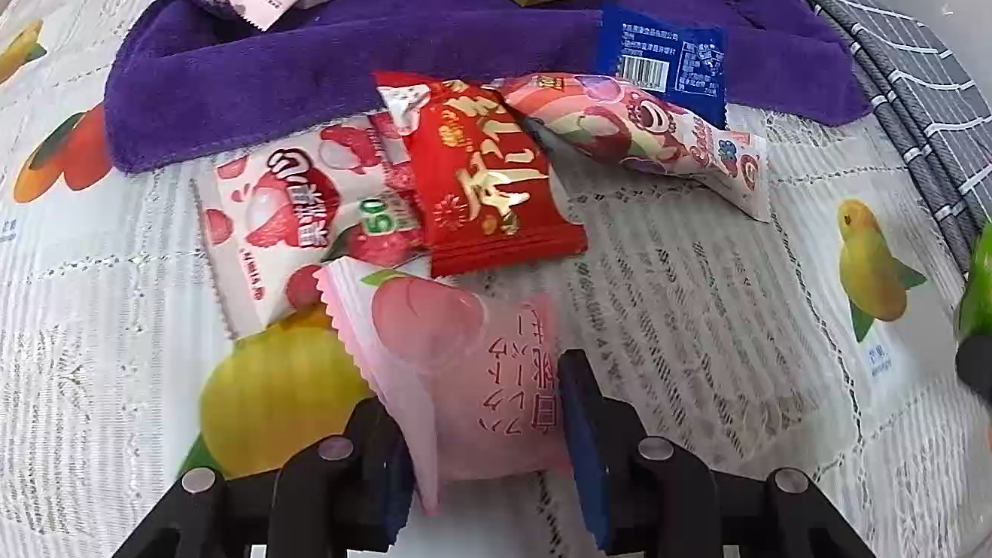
Is the pink bear packet at column 645, row 135's pixel x-coordinate less than half the image width?
no
If a detector's box for the strawberry packet at column 284, row 211 landed squarely on the pink bear packet at column 645, row 135, is the box displaced to the left or right of where it belongs?
right
Bucketing x into two bins where bin 0 is the left half, which does the part of the fruit-print cover at column 690, row 324 fall in, column 1 or column 0?
column 1
